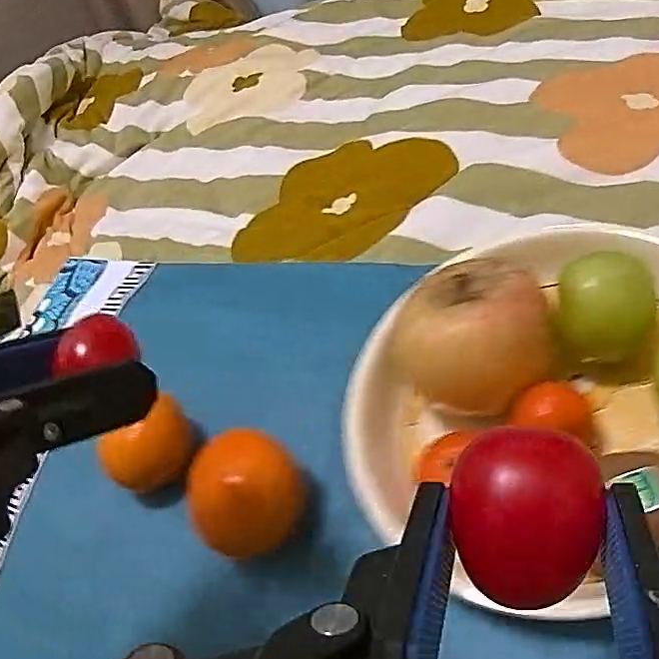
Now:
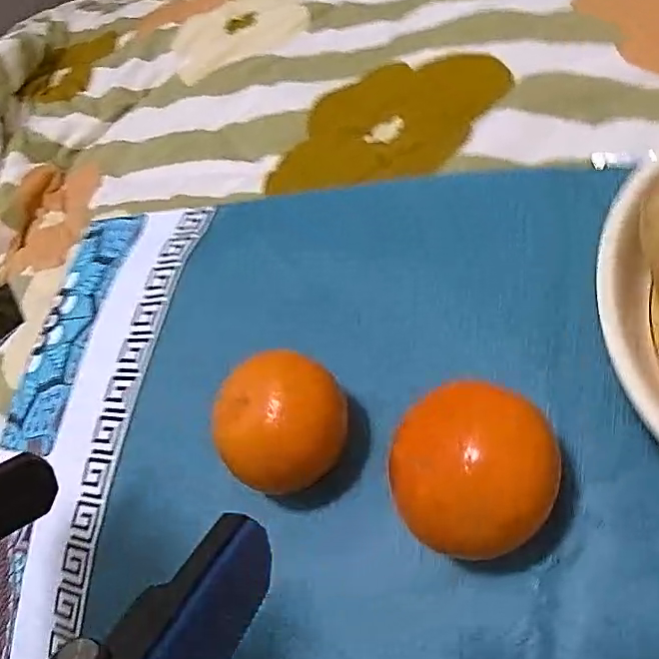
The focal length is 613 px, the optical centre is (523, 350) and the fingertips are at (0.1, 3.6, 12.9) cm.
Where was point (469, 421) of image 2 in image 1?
[235, 458]
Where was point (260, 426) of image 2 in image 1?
[123, 440]
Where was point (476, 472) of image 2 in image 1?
[230, 493]
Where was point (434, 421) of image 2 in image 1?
[218, 454]
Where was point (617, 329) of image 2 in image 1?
[360, 409]
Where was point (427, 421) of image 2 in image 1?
[211, 453]
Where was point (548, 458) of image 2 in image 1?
[288, 496]
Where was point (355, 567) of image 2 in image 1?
[172, 555]
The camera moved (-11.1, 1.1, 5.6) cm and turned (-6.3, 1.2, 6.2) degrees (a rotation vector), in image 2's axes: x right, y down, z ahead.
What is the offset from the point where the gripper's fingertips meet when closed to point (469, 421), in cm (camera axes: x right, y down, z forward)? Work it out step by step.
In image 1: (235, 458)
Lens distortion: too large to triangulate
Depth by eye ≈ 19.2 cm
Right of the camera = (x − centre x) × depth / focal length = (469 − 523) × 19.2 / 613 = -1.7 cm
Down from the camera = (y − centre y) × depth / focal length = (421 − 350) × 19.2 / 613 = 2.2 cm
From the fingertips = (right, down, depth) − fingertips = (-1.7, 2.2, 19.2) − (0.1, 3.6, 12.9) = (-1.8, -1.4, 6.3) cm
Would the fingertips close on that exact spot? no
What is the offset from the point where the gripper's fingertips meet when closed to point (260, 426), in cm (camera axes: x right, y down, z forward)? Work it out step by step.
In image 1: (123, 440)
Lens distortion: too large to triangulate
Depth by eye ≈ 21.3 cm
Right of the camera ≈ -9.9 cm
Down from the camera ≈ 2.9 cm
From the fingertips = (right, down, depth) − fingertips = (-9.9, 2.9, 21.3) − (0.1, 3.6, 12.9) = (-10.0, -0.7, 8.4) cm
Would the fingertips close on that exact spot? no
